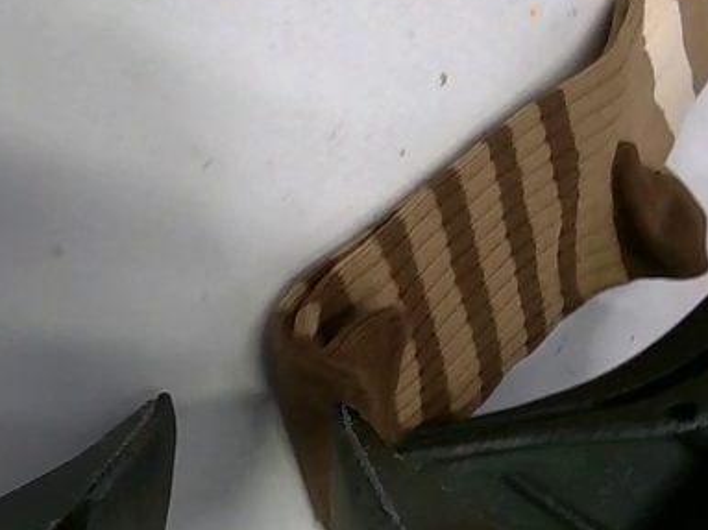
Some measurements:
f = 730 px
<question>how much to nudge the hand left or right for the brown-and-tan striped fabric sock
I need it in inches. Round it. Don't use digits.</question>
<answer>Right four inches.</answer>
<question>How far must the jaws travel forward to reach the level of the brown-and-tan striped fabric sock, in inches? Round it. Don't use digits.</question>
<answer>Four inches.</answer>
